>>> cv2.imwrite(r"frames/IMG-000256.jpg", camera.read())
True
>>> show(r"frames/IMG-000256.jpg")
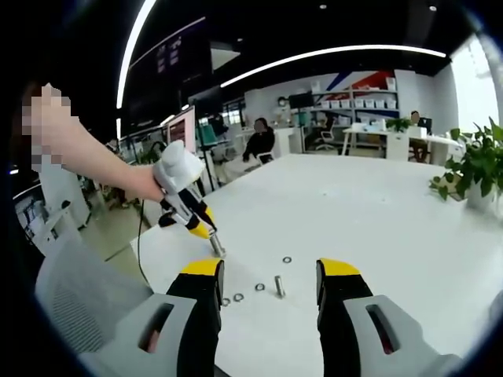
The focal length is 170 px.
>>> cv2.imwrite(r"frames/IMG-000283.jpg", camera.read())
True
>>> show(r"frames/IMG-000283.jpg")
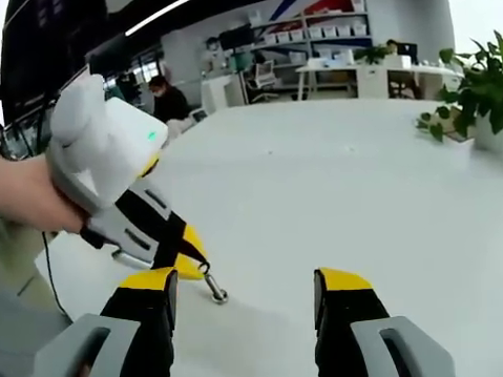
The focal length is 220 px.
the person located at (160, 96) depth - 2140mm.
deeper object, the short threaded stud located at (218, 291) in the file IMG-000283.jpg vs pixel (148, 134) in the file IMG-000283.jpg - The short threaded stud located at (218, 291) in the file IMG-000283.jpg.
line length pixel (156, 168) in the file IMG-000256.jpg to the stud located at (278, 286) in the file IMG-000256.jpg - 287mm.
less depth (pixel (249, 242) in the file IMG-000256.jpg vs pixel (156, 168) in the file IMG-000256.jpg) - Pixel (156, 168) in the file IMG-000256.jpg.
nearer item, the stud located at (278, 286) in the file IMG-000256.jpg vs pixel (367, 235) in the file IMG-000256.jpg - The stud located at (278, 286) in the file IMG-000256.jpg.
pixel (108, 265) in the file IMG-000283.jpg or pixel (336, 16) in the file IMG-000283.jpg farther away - Pixel (336, 16) in the file IMG-000283.jpg.
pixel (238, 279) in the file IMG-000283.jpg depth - 294mm.
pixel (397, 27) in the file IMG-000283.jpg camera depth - 2852mm.
